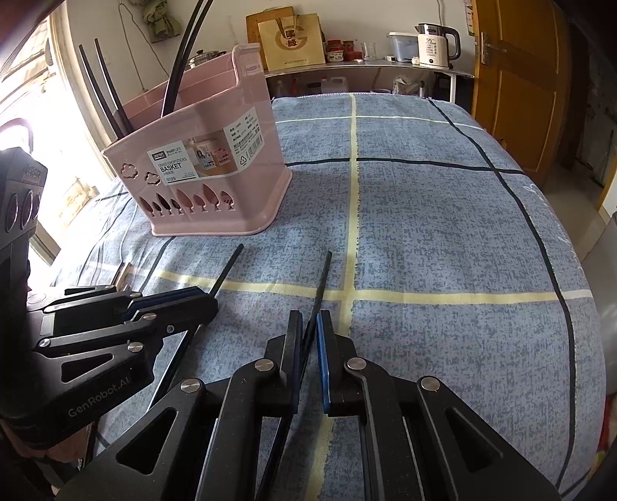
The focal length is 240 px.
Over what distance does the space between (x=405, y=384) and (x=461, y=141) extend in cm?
29.7

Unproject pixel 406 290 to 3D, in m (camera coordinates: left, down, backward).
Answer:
(-0.058, 0.019, -0.129)

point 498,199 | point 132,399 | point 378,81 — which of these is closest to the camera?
point 132,399

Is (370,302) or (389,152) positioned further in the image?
(389,152)

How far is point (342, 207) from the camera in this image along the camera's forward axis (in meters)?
0.180

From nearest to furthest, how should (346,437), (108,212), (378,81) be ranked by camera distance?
(346,437)
(108,212)
(378,81)

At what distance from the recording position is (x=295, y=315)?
0.367 ft

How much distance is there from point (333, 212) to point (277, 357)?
0.404ft

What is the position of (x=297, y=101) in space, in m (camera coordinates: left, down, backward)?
(0.018, -0.310, -0.392)

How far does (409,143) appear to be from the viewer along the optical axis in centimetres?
23.5

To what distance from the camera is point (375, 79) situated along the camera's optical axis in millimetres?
1096

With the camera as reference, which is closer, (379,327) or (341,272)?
(379,327)

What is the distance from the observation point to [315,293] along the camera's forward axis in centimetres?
13.9

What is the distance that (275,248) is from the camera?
0.168m

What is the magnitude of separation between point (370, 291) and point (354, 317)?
18mm

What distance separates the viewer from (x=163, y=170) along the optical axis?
0.148 m

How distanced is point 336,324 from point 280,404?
0.066 meters

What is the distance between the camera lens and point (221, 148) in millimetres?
130

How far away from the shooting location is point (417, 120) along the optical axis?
28.8cm

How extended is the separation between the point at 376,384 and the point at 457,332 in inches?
2.78

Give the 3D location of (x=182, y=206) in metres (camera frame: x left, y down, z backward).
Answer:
(0.105, -0.045, -0.179)

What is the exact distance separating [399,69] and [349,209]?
1.296 m

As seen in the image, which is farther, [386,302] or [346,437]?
[386,302]
